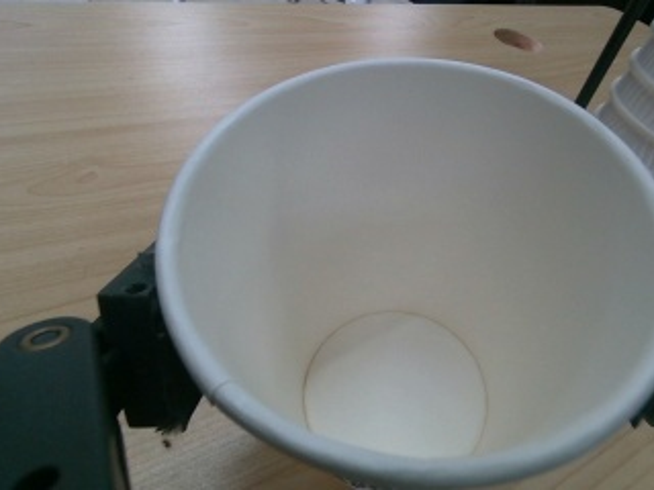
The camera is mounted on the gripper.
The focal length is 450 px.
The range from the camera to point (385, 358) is 0.14 metres.
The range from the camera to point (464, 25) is 0.42 metres.
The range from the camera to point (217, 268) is 0.08 metres.
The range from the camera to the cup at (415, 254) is 0.12 metres.
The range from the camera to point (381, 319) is 0.14 metres.
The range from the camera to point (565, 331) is 0.08 metres.
